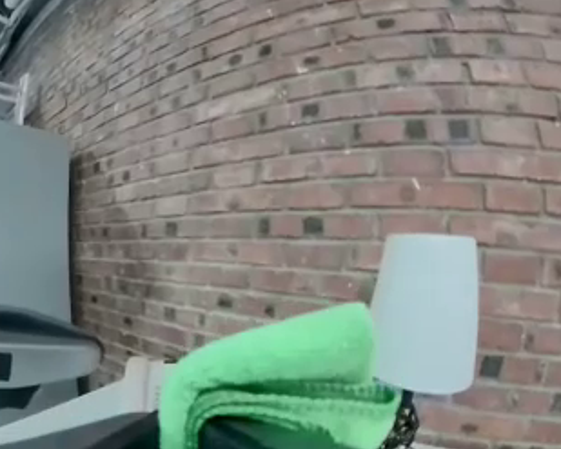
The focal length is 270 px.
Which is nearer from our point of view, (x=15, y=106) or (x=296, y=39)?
(x=296, y=39)

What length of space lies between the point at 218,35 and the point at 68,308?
993 millimetres

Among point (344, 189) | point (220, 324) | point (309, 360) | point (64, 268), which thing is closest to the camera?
point (309, 360)

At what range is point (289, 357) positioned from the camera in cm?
7.9

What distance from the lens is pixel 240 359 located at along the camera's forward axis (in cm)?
8.2

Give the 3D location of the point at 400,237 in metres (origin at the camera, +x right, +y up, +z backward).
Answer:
(0.151, -0.013, -0.355)

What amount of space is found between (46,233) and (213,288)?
60.4 centimetres

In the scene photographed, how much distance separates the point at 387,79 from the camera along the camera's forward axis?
1.810 feet

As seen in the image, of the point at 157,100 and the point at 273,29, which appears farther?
the point at 157,100

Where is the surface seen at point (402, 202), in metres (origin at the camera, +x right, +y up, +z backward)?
(0.226, 0.044, -0.530)

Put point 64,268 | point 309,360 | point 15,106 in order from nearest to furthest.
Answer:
point 309,360, point 64,268, point 15,106

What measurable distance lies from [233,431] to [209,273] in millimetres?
589

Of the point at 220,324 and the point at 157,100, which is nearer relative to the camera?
the point at 220,324

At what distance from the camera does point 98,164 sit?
80.7cm

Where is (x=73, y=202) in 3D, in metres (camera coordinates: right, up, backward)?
(-0.770, 0.115, -0.850)

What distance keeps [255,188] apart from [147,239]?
347mm

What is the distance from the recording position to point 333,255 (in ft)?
1.831

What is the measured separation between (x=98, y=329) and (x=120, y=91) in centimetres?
85.3

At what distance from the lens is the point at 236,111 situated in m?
0.649

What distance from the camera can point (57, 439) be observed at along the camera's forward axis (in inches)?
1.76

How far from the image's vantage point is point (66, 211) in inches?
29.52

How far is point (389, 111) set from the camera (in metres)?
0.548

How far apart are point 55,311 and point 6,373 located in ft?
2.780
